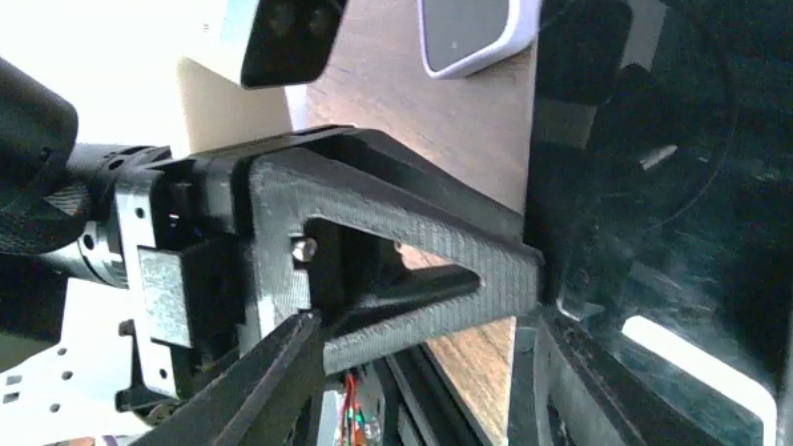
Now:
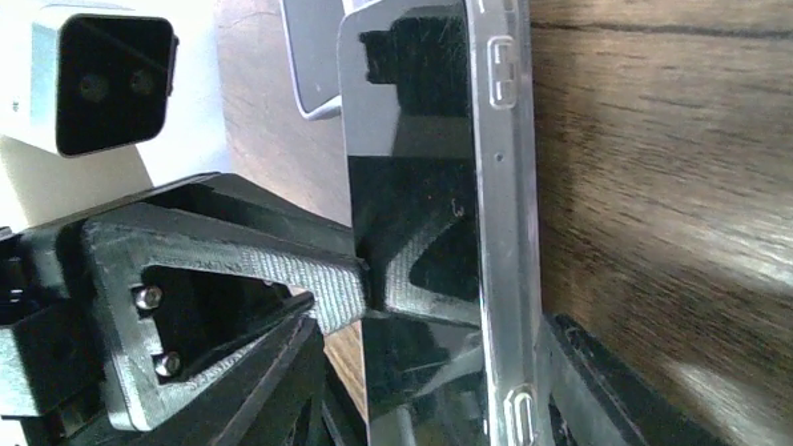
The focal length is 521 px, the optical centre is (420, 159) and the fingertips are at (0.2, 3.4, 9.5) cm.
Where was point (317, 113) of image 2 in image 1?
[447, 72]
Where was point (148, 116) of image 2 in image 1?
[317, 58]
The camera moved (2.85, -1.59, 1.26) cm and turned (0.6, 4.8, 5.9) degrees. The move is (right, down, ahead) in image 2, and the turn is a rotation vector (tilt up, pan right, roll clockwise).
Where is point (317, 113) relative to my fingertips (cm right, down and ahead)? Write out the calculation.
Match in image 1: (447, 72)
Lens distortion: small
With the camera's turn undone = (447, 72) rotated by (-0.6, -4.8, -5.9) degrees = (395, 78)
Shift in x = 395 − 317 = 78 px
Pixels from centre = 395 − 420 = -25 px
Depth = (focal length × move right − pixels from centre × move ahead) / shift = (521 × 2.85 − (-25) × 1.26) / 78 = (1484.85 − (-31.5)) / 78 = 1516.35 / 78 = 19.4 cm
Right of the camera = (x − centre x) × depth / focal length = (317 − 420) × 19.4 / 521 = -3.8 cm
Down from the camera = (y − centre y) × depth / focal length = (113 − 159) × 19.4 / 521 = -1.7 cm
Offset = (right, down, depth) − fingertips = (-3.8, -1.7, 19.4) − (0.2, 3.4, 9.5) = (-4.0, -5.1, 9.9) cm
Between the fingers? no
